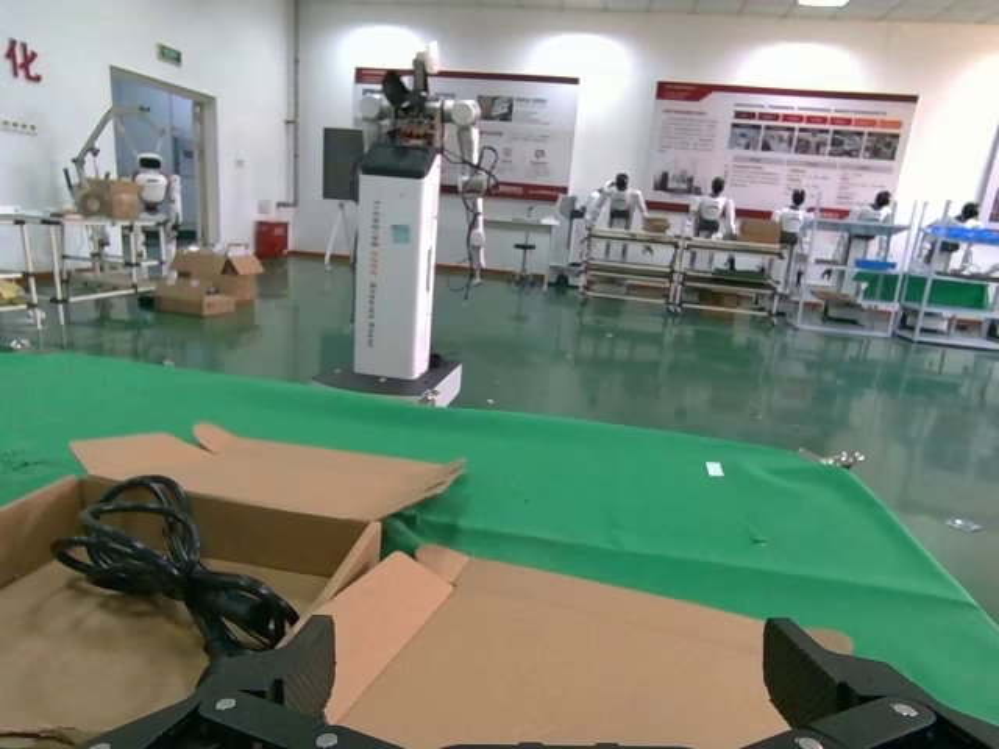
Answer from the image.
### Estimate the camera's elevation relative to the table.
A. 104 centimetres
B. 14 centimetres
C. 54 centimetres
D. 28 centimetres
D

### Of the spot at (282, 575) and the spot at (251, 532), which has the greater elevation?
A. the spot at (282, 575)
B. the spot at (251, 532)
B

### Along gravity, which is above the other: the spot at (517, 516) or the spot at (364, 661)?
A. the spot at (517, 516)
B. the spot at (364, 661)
B

